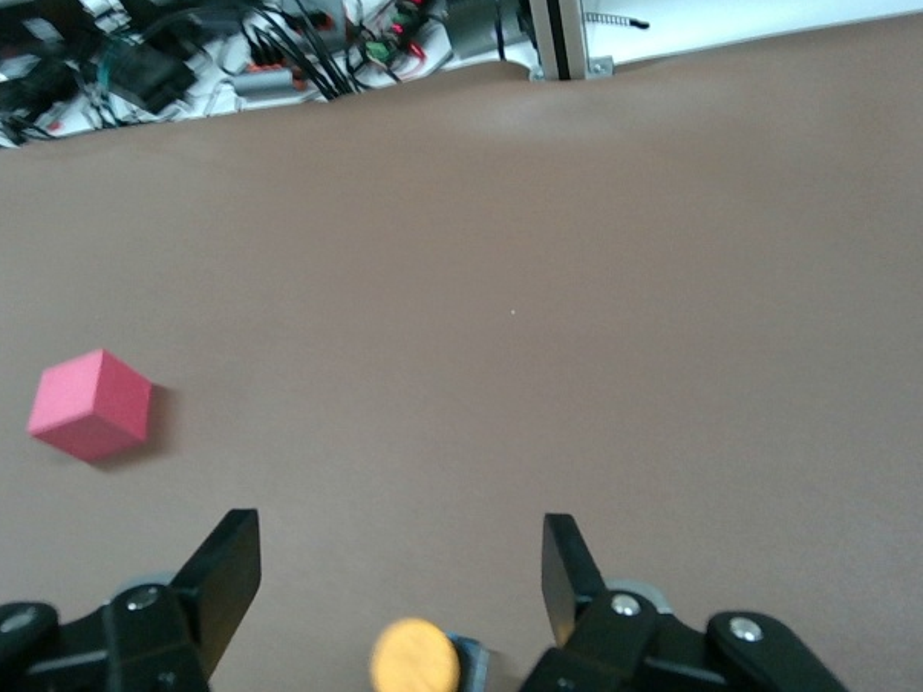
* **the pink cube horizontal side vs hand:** left
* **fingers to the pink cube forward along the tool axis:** 0.278 m
